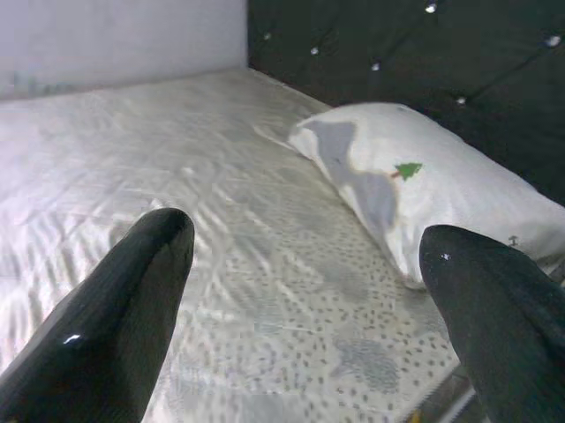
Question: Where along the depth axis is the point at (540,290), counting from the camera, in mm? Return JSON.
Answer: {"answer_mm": 66}

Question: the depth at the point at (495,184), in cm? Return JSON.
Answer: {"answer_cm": 62.5}

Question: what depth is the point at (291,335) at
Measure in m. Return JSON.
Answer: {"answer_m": 0.515}

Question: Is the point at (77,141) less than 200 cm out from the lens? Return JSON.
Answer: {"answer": true}

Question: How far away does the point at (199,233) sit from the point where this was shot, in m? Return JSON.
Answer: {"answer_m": 0.673}

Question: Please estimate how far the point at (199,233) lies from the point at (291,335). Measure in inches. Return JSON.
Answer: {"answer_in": 10.6}

